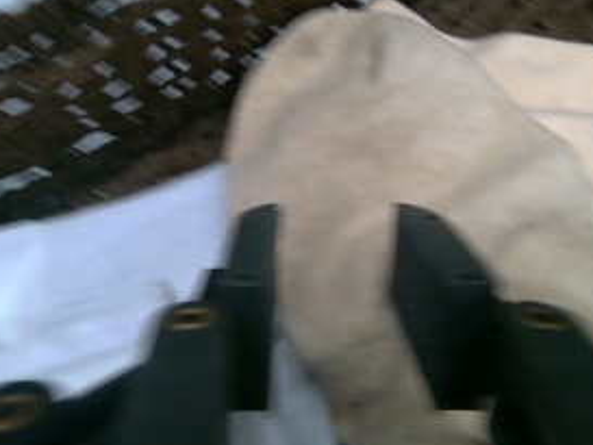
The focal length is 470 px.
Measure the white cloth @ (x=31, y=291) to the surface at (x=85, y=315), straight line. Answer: Roughly 2.0 cm
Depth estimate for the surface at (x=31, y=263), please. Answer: Roughly 13.9 cm
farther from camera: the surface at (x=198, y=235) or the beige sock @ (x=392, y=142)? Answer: The surface at (x=198, y=235)
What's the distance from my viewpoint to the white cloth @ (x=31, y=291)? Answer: Roughly 13.8 cm
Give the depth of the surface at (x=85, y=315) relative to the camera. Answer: Roughly 13.3 cm
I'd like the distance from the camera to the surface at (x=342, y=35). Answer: Roughly 12.8 cm
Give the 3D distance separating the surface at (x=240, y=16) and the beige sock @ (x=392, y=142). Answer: Roughly 6.3 cm
